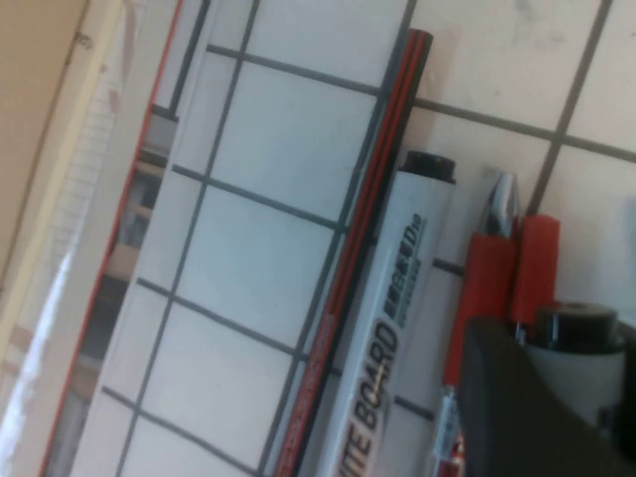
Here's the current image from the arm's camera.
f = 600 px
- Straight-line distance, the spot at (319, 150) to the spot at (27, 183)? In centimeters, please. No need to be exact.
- Around 9 centimeters.
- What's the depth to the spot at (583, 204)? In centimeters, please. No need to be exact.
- Around 15 centimeters.
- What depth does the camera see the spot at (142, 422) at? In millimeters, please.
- Around 205 millimeters.
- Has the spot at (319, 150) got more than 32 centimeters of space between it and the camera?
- Nope.
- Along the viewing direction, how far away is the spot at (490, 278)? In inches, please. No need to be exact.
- Around 6 inches.
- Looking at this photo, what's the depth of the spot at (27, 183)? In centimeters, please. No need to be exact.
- Around 19 centimeters.
